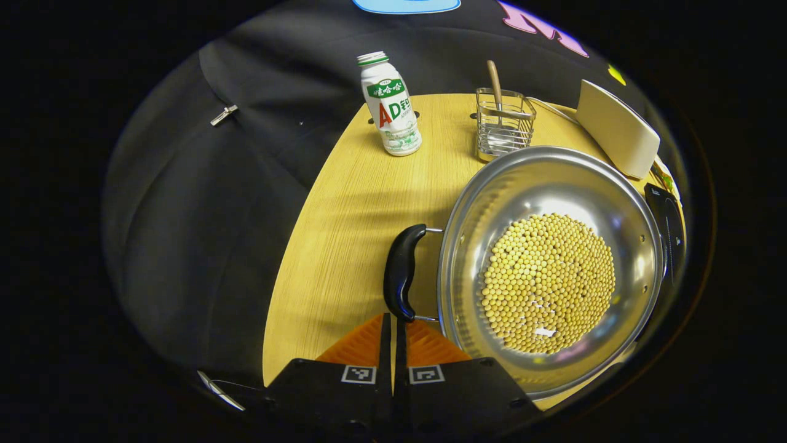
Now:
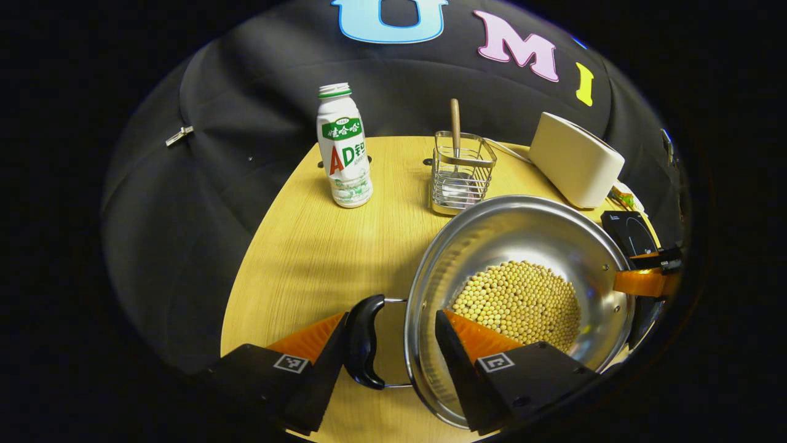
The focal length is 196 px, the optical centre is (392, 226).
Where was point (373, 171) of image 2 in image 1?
[421, 124]
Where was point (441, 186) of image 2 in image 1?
[487, 136]
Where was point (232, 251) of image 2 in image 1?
[289, 209]
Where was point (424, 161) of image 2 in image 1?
[470, 115]
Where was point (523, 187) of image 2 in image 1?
[571, 145]
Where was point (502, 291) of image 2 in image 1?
[541, 242]
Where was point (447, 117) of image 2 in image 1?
[487, 76]
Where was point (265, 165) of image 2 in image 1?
[316, 127]
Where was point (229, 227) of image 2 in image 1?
[285, 187]
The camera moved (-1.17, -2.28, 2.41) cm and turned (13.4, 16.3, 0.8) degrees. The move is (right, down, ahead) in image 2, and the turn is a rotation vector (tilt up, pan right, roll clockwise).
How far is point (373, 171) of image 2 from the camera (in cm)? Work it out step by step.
Match in image 1: (421, 124)
Lens distortion: too large to triangulate
Depth by eye ≈ 35.6 cm
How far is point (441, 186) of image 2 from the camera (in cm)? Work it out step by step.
Match in image 1: (487, 136)
Lens distortion: too large to triangulate
Depth by eye ≈ 24.8 cm
